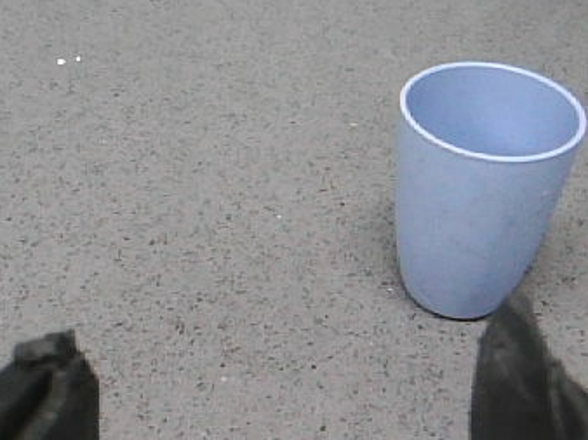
how much deeper in the frame is the surface at (56, 136) than the surface at (517, 263)
(Unit: inches)
5.4 in.
The surface at (232, 65) — depth (inches)?
23.5 in.
Is the surface at (301, 148) less than 10 in away from where the picture was taken?
No.
Between the surface at (108, 386) and the surface at (93, 220), what's closest to the camera?
The surface at (108, 386).
